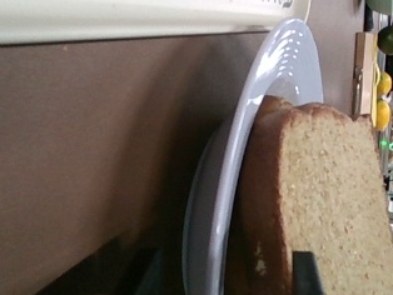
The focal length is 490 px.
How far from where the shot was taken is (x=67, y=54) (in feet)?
0.447

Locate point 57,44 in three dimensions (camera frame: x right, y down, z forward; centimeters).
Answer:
(-3.7, -2.7, 13.2)

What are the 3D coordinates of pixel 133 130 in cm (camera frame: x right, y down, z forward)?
(-2.1, -0.6, 17.2)

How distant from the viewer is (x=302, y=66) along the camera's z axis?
27.8 cm

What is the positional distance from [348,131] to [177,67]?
0.345 feet

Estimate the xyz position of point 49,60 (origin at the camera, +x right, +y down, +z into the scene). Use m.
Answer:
(-0.038, -0.023, 0.130)

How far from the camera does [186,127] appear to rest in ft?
0.690

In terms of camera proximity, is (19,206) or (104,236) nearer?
(19,206)

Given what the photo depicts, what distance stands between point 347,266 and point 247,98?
3.86 inches

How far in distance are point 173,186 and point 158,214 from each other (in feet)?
0.048

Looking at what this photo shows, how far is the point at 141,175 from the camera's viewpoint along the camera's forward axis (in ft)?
0.593

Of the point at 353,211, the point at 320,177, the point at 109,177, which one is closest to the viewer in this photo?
the point at 109,177

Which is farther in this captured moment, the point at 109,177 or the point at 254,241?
the point at 254,241

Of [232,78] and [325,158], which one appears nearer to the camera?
[325,158]

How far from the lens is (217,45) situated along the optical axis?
231 millimetres

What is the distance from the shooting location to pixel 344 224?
225 mm

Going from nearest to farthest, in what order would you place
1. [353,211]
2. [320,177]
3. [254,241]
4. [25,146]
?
[25,146] → [254,241] → [320,177] → [353,211]

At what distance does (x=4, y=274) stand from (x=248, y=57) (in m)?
0.188

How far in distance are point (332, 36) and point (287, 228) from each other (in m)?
0.434

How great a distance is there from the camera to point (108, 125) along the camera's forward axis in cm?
15.7

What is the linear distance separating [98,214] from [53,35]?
0.058 m

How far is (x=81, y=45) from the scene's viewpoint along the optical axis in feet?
0.462

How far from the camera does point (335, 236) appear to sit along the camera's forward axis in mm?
215
